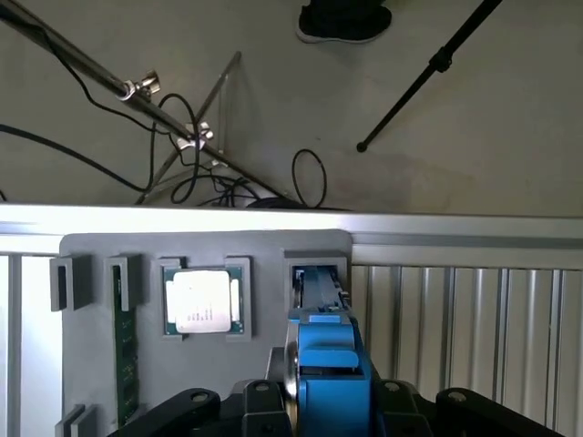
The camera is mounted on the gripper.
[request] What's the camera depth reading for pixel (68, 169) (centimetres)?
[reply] 108.8
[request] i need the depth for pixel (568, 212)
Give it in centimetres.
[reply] 109.6
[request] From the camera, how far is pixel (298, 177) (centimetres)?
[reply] 108.7
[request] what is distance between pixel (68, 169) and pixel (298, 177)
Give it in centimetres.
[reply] 70.3
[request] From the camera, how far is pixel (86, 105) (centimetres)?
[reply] 109.0
